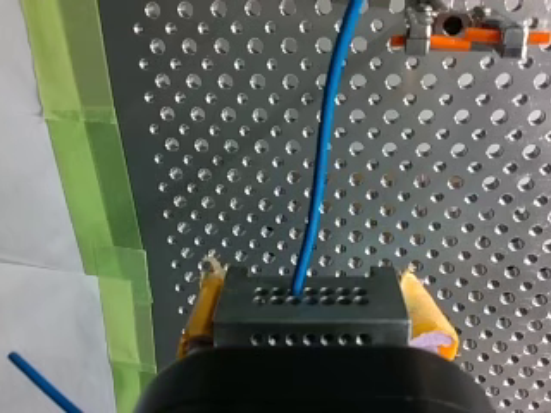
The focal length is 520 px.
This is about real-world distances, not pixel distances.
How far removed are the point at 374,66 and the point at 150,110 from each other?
0.142m

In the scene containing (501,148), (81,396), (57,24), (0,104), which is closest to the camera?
(501,148)

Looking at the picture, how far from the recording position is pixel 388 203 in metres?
0.327

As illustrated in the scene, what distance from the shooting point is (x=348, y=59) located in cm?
29.7

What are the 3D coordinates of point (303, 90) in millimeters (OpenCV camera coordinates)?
(17, -69, 309)

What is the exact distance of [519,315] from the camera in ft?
1.114

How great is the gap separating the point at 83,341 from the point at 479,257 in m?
0.317

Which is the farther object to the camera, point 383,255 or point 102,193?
point 102,193

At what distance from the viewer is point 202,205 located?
0.356 metres

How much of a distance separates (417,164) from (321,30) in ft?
0.318

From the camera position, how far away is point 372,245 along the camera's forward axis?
341 millimetres

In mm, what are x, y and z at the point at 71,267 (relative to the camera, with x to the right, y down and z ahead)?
(-154, 47, 401)

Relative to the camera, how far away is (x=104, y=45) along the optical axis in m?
0.325

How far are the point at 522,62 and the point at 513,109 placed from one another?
0.025 meters

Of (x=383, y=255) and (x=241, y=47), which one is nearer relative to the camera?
(x=241, y=47)

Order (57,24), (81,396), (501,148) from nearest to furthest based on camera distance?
(501,148), (57,24), (81,396)

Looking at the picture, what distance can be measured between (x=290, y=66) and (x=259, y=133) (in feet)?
0.150

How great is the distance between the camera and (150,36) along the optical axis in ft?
1.038

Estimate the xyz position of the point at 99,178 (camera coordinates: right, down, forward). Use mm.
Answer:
(-121, -19, 364)

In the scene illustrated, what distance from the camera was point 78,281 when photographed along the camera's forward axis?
0.406 metres

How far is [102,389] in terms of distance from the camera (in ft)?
1.481

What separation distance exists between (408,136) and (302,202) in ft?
0.261

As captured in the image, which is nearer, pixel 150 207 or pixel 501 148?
pixel 501 148
